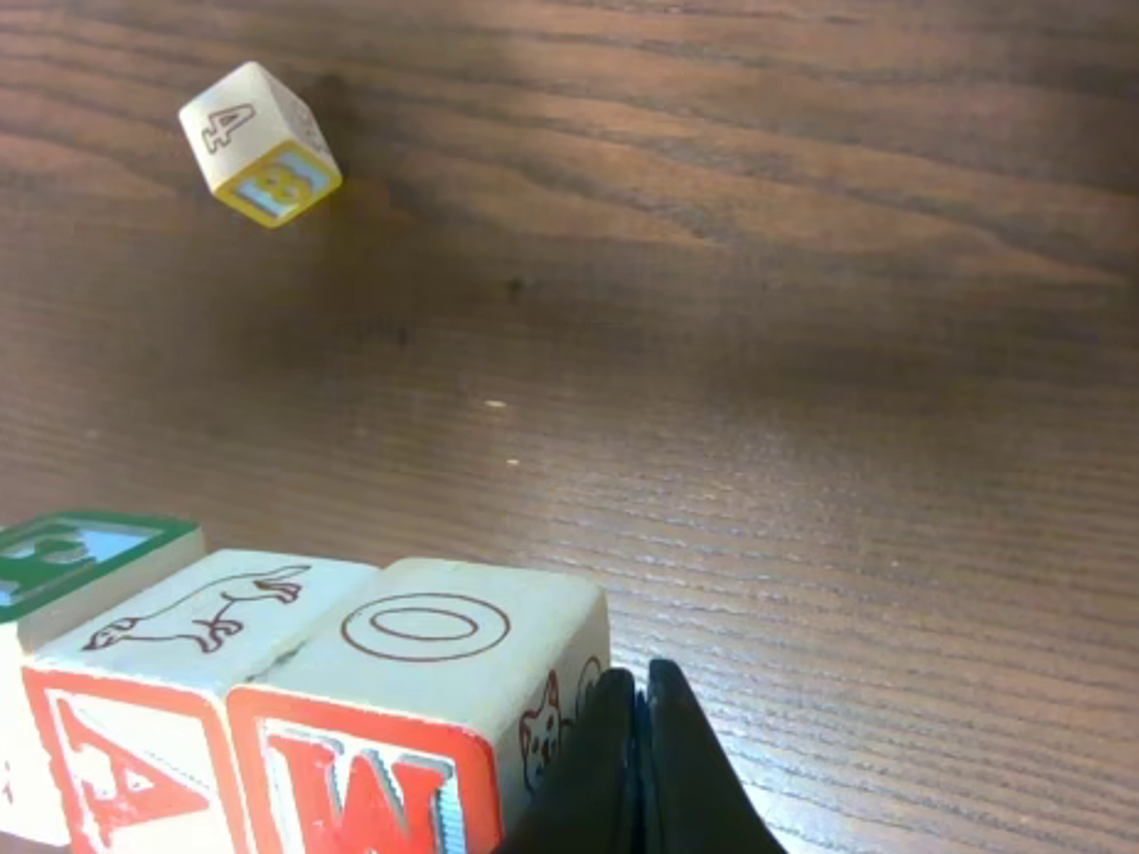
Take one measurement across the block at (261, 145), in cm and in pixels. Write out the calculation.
True span ≈ 3.7 cm
Edge pixels: (208, 181), (310, 113)
Span in pixels = √((310 − 208)² + (181 − 113)²) = 123 px
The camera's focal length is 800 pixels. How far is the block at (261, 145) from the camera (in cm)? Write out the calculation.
Distance from the camera = focal length × true span ÷ span in pixels = 800 × 3.7 ÷ 123 = 24.1 cm
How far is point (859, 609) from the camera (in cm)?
20.2
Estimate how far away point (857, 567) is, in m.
0.203
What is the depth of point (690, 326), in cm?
22.1
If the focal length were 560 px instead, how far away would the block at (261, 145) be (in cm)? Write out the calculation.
Distance from the camera = focal length × true span ÷ span in pixels = 560 × 3.7 ÷ 123 = 16.8 cm
